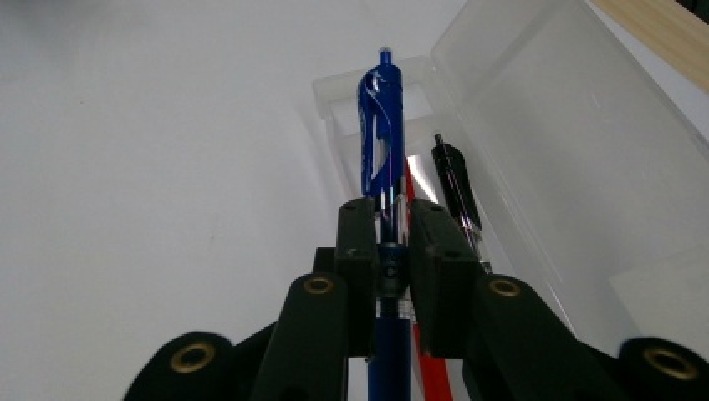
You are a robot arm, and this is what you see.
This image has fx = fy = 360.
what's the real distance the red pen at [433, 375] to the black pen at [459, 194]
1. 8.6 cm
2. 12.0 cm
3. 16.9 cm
1
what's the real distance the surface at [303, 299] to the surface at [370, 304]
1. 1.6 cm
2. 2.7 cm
1
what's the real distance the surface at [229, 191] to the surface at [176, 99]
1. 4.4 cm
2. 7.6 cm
2
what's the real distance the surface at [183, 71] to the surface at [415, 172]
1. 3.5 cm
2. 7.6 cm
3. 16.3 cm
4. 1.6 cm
3
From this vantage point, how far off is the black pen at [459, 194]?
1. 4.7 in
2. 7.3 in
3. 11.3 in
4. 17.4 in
2
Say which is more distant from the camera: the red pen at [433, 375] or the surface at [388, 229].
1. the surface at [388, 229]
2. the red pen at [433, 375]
2
